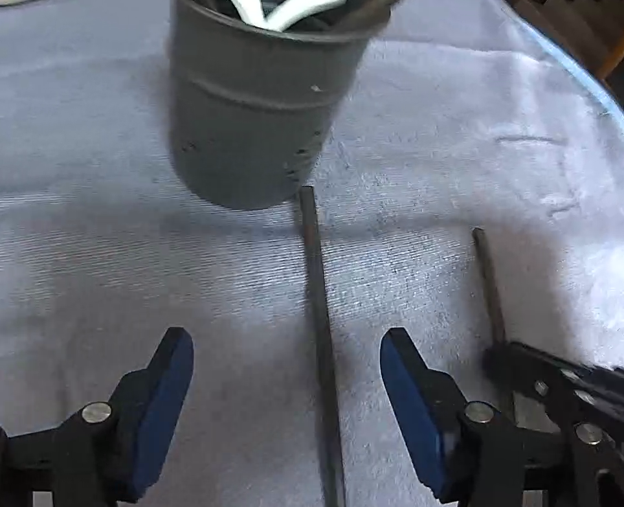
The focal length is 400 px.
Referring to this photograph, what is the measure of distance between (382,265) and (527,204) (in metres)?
0.136

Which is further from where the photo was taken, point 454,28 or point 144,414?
point 454,28

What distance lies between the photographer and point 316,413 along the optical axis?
15.3 cm

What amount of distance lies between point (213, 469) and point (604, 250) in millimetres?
312

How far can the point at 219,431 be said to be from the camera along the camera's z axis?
14.0cm

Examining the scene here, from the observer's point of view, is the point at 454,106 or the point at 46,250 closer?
the point at 46,250

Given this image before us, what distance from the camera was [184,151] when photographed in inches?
6.38

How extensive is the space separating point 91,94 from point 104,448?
20.0cm

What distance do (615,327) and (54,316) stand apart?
0.347m

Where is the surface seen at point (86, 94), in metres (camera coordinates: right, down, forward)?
(-0.130, -0.091, 0.190)

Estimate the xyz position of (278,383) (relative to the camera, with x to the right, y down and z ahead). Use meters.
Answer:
(-0.013, 0.052, 0.155)

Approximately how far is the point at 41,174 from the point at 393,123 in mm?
209

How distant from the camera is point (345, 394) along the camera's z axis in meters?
0.160

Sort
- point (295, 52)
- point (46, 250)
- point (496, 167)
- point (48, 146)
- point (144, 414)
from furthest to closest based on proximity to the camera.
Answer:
point (496, 167) → point (48, 146) → point (46, 250) → point (295, 52) → point (144, 414)

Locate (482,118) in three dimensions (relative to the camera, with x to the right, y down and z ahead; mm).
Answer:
(136, -104, 279)

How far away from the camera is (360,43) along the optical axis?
11.7 cm

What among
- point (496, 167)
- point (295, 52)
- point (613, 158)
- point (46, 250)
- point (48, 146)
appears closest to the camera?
point (295, 52)

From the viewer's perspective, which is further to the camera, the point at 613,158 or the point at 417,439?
the point at 613,158

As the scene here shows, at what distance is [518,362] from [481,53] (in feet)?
1.006

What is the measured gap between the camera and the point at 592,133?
338mm

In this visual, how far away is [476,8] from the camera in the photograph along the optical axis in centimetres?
40.3

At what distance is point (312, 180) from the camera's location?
20.4cm

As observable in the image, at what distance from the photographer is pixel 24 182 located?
0.157 metres
